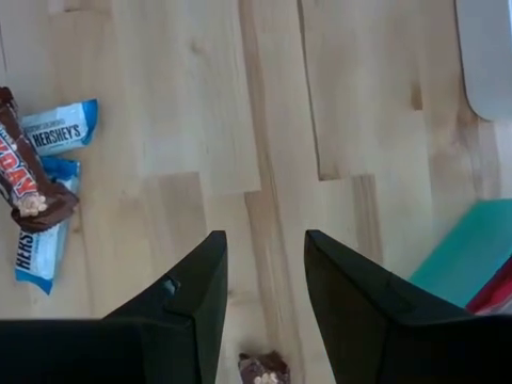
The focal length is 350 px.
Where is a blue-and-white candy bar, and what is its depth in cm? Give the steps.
Pixel: (59, 129)
Endpoints: (57, 108), (69, 149)
Apparent size = √((69 - 57)² + (149 - 108)²) = 43 px
Physical size ≈ 2.8 cm
Distance from the camera = focal length · physical size / apparent size = 350 · 2.8 / 43 = 22.8 cm
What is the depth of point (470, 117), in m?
0.267
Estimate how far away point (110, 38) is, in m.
0.243
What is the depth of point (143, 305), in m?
0.061
